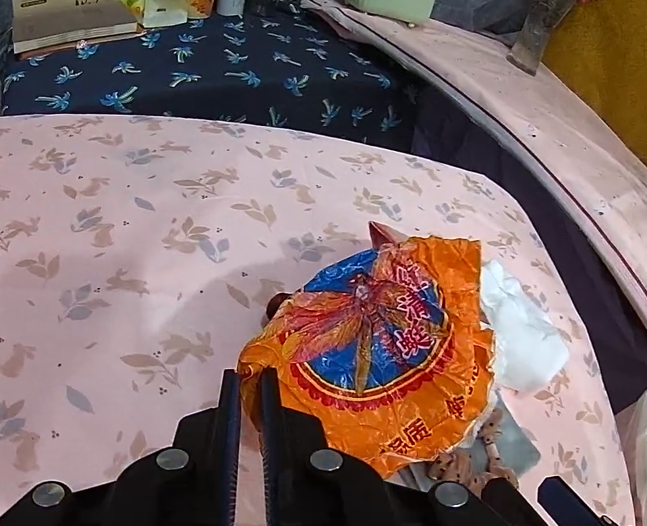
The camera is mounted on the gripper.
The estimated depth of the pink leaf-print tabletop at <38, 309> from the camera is 20.3 centimetres.
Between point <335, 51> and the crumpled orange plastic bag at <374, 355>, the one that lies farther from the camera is point <335, 51>.
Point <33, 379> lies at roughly 17.5 centimetres from the camera.
